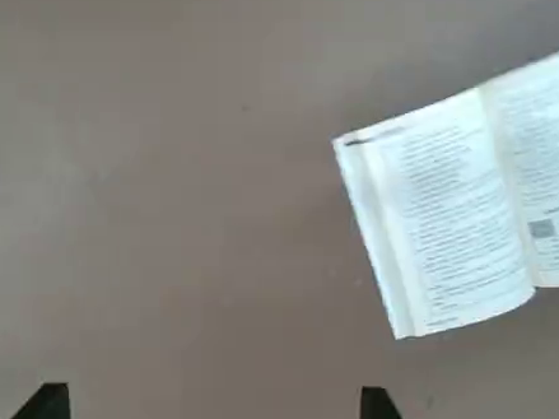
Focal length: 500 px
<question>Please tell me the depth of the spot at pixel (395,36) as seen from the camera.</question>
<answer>I'd say 52.8 centimeters.</answer>
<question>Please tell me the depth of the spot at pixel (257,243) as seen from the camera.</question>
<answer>I'd say 52.8 centimeters.</answer>
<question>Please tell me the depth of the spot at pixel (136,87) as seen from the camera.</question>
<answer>I'd say 48.9 centimeters.</answer>
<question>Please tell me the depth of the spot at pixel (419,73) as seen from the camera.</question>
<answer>I'd say 53.7 centimeters.</answer>
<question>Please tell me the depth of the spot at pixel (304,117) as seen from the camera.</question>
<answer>I'd say 52.2 centimeters.</answer>
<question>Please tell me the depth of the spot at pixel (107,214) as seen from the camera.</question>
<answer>I'd say 49.7 centimeters.</answer>
